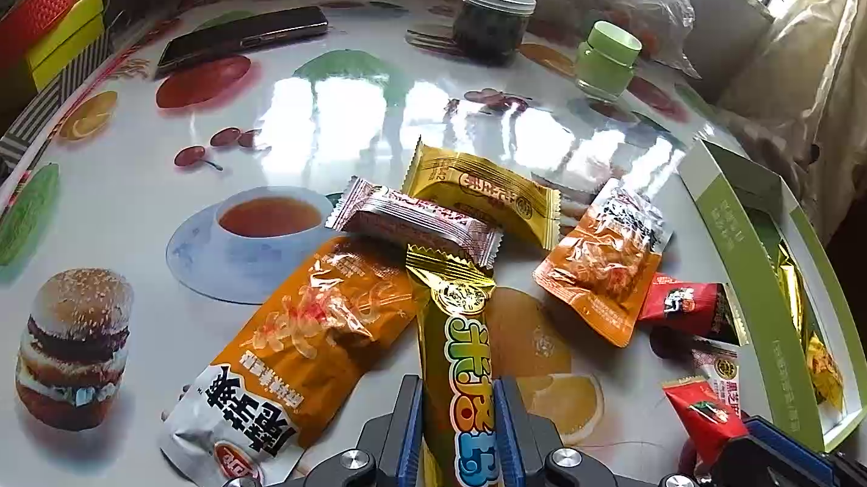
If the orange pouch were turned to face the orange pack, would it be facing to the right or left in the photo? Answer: left
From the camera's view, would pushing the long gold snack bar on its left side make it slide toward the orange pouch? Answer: yes
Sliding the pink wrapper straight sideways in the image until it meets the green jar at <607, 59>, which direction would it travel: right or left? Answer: right
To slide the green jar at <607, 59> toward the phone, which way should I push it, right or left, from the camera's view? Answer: left
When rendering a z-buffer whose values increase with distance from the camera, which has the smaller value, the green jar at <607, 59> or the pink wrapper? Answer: the pink wrapper
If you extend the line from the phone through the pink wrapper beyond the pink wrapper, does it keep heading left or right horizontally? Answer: right
